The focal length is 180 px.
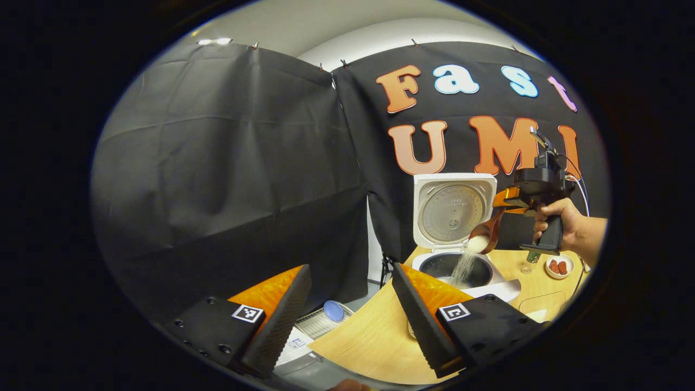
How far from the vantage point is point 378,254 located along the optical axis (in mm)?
1231

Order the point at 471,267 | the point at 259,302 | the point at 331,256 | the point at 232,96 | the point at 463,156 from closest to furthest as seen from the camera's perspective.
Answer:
the point at 259,302
the point at 471,267
the point at 232,96
the point at 463,156
the point at 331,256

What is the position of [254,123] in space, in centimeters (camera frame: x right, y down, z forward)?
(-37.2, -33.7, 55.8)

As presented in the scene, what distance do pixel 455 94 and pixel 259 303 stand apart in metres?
1.023

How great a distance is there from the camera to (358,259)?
114.5 cm

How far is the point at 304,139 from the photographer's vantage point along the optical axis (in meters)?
0.762

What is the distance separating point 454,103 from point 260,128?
90.3 centimetres

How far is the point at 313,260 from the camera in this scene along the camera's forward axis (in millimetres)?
790

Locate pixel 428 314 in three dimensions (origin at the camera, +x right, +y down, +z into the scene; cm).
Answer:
(4.3, 7.0, 6.5)

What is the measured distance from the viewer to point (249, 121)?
1.763ft

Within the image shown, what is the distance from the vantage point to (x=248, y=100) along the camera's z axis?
1.709 ft

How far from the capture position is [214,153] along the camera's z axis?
0.434m

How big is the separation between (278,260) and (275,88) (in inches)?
35.55

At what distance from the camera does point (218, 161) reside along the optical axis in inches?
17.54

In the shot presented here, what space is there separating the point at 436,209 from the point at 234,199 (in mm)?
636

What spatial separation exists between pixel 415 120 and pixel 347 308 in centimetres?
148.1

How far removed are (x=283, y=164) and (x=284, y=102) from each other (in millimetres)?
377

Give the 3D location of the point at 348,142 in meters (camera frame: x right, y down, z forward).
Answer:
(-0.001, -0.403, 1.044)

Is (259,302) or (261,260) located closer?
(259,302)

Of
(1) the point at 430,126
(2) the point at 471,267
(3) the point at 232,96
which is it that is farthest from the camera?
(1) the point at 430,126

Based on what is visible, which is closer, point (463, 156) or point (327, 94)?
point (463, 156)

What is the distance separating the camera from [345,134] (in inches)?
40.69

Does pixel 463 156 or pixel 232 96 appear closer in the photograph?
pixel 232 96
